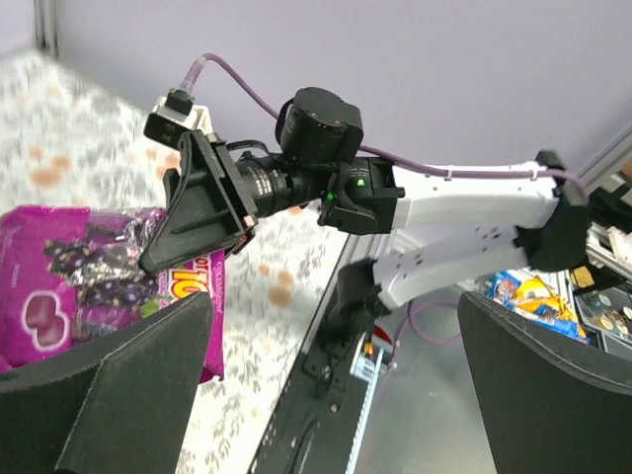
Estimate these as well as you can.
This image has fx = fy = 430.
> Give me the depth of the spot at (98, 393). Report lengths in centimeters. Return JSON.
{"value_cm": 8.1}
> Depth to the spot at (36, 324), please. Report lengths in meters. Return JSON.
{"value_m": 0.288}
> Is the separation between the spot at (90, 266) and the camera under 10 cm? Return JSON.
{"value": false}
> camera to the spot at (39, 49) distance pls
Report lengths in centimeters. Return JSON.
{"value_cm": 89.2}
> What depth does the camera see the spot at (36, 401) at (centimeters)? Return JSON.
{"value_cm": 6.5}
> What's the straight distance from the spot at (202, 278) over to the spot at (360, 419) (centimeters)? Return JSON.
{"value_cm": 38.4}
